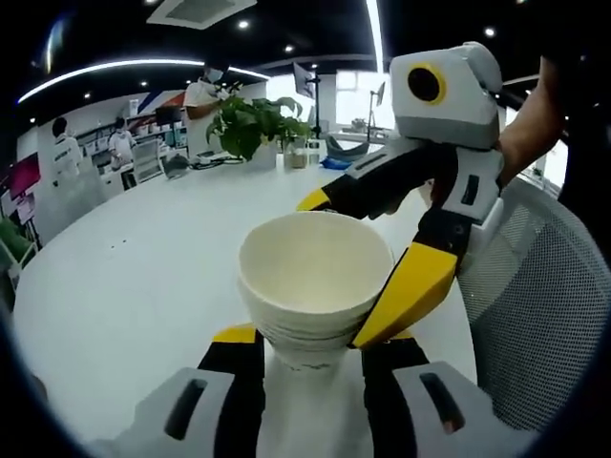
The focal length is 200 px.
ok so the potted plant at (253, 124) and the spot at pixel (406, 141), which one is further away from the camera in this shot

The potted plant at (253, 124)

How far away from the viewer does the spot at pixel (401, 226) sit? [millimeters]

354 mm

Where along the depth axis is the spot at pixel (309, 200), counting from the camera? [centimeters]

14.0 cm

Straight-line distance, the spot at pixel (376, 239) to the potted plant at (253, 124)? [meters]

0.645 m

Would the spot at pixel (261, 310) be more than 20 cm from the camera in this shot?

No

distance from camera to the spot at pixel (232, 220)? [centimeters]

37.5 cm

